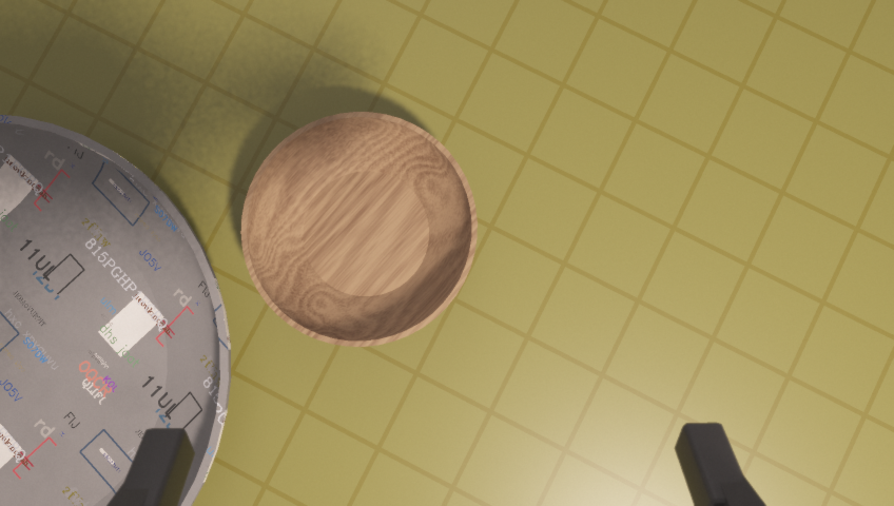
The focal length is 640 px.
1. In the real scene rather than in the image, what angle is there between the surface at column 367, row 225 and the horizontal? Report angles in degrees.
Roughly 0°
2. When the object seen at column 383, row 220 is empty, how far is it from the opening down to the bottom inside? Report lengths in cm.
Roughly 2.4 centimeters
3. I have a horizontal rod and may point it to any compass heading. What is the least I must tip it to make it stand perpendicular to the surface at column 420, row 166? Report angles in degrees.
Roughly 46°
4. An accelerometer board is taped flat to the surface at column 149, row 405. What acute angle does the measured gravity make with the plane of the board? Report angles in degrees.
Roughly 90°
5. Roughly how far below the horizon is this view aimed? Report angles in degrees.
Roughly 85°
